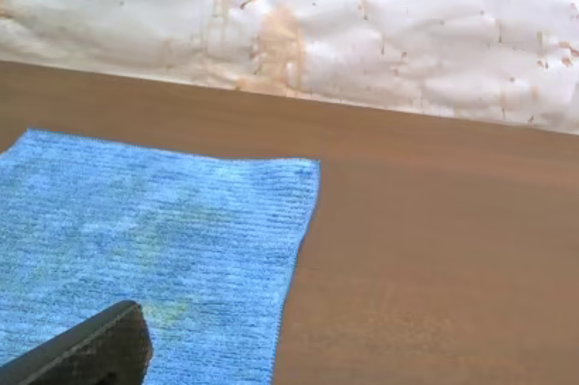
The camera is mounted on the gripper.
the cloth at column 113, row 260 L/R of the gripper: left
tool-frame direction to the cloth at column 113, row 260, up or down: down
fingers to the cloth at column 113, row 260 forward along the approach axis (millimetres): 179
